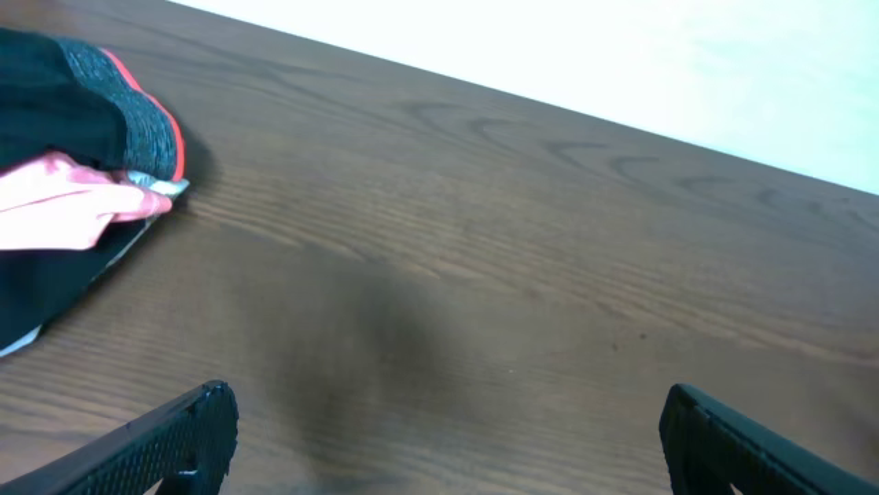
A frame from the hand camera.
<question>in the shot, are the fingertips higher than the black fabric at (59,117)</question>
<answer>no</answer>
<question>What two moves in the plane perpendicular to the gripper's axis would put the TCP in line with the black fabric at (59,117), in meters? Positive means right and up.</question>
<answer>(-0.253, 0.022)</answer>
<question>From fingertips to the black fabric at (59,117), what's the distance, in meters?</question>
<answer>0.341</answer>
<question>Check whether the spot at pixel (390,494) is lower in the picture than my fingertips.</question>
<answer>yes</answer>
